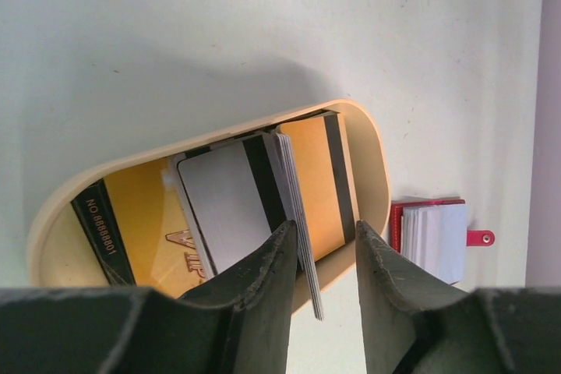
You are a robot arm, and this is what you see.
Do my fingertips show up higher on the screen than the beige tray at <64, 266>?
yes
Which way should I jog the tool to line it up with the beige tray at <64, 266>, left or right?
left
